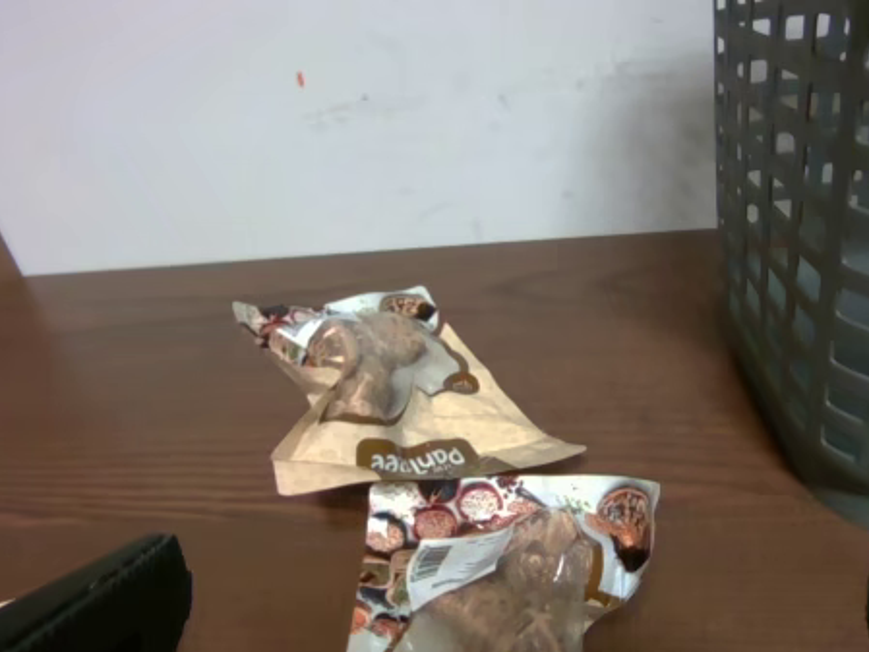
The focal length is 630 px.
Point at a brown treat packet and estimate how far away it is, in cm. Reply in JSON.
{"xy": [508, 554], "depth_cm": 25.2}
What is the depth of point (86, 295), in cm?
61.7
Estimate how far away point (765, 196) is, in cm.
30.1
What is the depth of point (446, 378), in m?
0.420
